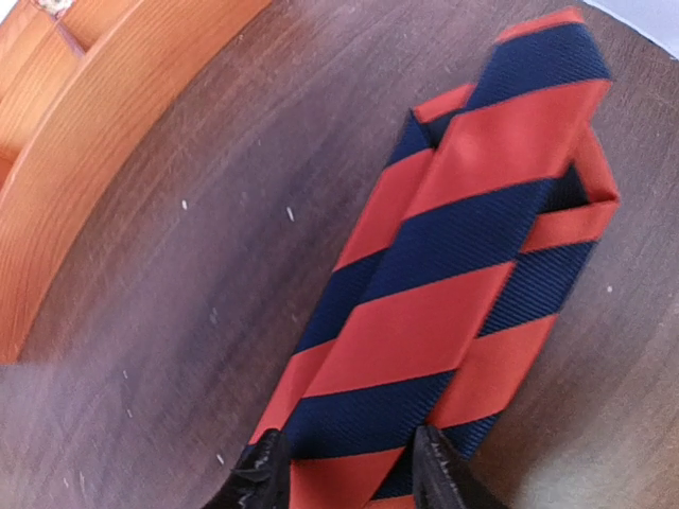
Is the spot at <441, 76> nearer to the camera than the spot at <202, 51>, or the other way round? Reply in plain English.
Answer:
The spot at <441, 76> is closer.
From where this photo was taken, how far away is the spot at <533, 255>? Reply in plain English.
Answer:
Close to 3.3in.
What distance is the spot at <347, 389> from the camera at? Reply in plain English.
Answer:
Depth: 3.4in.
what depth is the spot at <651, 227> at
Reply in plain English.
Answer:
3.4in or so.
